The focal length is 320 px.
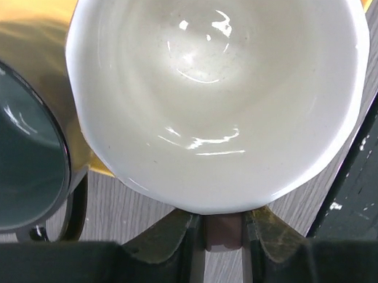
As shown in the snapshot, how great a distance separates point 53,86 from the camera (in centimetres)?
13.2

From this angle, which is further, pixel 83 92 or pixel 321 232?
pixel 321 232

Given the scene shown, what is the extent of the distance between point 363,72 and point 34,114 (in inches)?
7.74

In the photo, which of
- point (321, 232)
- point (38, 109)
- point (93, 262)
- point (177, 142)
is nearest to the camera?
point (93, 262)

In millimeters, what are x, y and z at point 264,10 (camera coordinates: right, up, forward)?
(29, 50, 118)

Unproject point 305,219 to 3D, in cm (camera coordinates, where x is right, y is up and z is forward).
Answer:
(9.4, -6.3, 24.2)

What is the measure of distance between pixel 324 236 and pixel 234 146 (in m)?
0.180

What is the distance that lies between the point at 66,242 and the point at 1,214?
147 millimetres

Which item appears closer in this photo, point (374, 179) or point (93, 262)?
point (93, 262)

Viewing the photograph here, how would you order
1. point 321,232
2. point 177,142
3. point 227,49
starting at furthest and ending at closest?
point 321,232 > point 227,49 > point 177,142

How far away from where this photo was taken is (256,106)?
0.121 metres

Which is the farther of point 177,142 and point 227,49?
point 227,49

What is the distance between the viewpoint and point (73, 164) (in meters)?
0.138

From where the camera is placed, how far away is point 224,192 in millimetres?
108

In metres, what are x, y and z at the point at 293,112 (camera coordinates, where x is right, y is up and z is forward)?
(0.036, 0.010, 0.106)

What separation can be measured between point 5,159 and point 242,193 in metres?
0.149

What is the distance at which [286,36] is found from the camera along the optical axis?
0.109m

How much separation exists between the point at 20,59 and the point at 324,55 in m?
0.110

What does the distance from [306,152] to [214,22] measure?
76 millimetres

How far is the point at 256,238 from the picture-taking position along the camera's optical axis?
8.1 centimetres

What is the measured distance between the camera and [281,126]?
0.357ft

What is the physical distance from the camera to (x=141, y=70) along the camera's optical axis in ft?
0.392

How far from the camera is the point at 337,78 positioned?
0.298 feet
